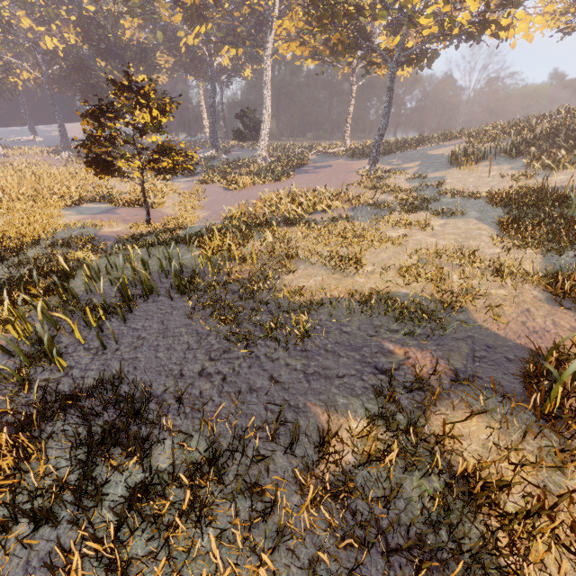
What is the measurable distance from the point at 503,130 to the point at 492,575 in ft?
112

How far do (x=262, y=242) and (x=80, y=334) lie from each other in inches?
285

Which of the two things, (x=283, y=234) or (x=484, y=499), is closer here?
(x=484, y=499)

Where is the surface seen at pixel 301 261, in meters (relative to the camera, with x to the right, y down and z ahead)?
(0.46, -0.94, 10.22)

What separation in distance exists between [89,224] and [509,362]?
19.8 metres

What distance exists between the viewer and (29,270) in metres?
11.5

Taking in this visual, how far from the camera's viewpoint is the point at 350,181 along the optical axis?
71.0ft

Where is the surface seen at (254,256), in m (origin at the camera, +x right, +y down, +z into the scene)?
(-1.20, -1.14, 10.25)

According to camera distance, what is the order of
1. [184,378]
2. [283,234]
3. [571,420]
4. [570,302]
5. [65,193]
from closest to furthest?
1. [571,420]
2. [184,378]
3. [570,302]
4. [283,234]
5. [65,193]

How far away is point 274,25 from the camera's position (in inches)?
1214

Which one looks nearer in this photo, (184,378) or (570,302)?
(184,378)

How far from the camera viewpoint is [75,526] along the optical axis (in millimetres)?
3693

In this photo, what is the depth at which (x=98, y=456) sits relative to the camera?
4.31 metres

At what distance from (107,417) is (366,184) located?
63.7 ft

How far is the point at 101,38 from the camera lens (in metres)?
40.0

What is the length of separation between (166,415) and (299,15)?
1535 inches

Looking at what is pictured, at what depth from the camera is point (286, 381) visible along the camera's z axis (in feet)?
17.8

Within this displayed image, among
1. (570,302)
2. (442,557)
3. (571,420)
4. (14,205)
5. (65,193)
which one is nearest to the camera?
(442,557)

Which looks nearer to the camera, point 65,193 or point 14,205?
point 14,205

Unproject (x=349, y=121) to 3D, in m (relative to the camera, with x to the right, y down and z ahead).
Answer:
(7.59, -20.45, 35.47)

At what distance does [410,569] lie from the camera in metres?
2.98

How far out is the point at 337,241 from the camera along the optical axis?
36.2 ft

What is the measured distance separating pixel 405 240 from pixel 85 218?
19.2 m
